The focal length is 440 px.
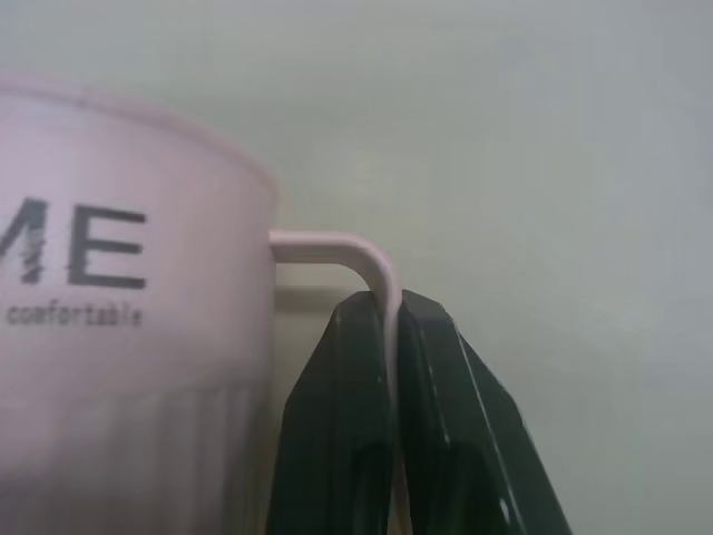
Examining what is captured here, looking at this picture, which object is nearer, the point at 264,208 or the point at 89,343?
the point at 89,343

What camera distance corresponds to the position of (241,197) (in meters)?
0.080

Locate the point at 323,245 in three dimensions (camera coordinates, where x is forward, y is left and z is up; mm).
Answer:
(87, 6, 5)

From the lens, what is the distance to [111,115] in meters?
0.068

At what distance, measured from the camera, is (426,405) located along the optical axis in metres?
0.062

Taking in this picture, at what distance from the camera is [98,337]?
0.200 feet

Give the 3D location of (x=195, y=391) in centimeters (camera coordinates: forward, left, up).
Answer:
(6.8, 2.5, -1.9)

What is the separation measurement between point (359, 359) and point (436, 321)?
16mm

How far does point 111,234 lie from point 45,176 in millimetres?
11

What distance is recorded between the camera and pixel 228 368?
7.4cm

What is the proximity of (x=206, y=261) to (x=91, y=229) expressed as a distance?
0.017 m

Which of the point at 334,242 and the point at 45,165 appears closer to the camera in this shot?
the point at 45,165

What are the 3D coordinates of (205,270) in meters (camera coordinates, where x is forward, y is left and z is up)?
(0.072, 0.025, 0.000)

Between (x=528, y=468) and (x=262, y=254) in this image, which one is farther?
(x=262, y=254)

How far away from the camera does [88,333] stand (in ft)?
0.198

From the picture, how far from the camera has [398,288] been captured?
0.269 feet

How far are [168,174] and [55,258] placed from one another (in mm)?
20

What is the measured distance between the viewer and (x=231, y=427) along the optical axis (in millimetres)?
73

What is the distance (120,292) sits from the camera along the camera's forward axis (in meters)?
0.063

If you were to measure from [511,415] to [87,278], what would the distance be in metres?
0.064
